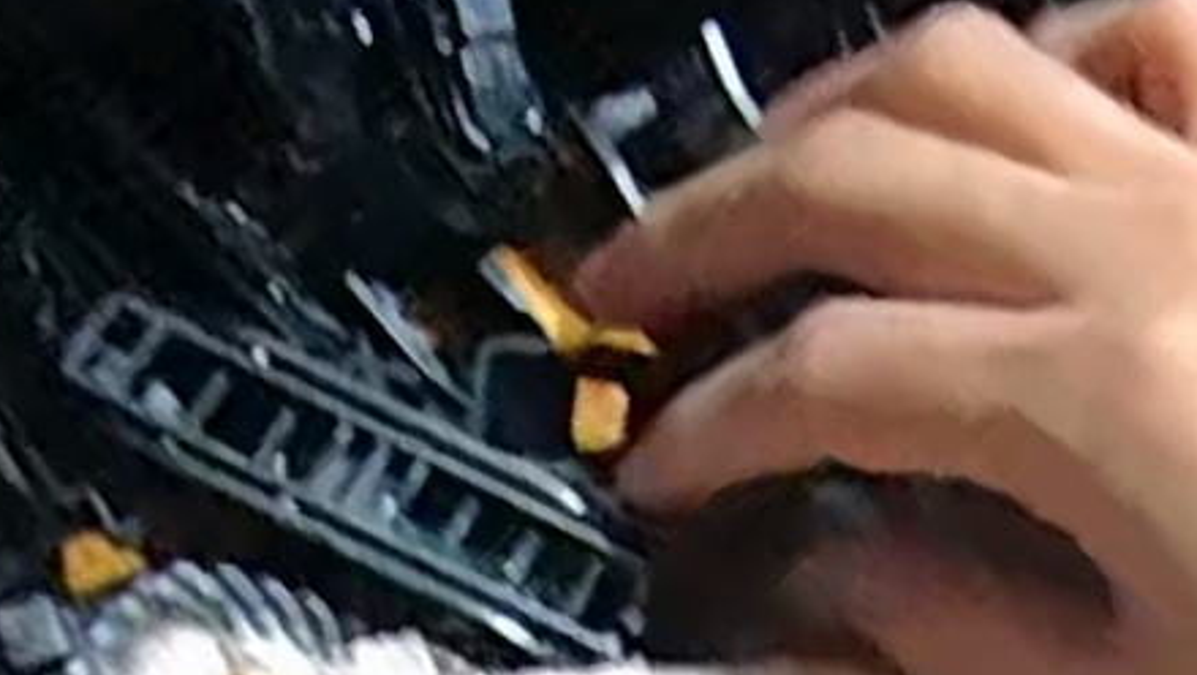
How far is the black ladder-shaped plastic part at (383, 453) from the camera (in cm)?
25.7
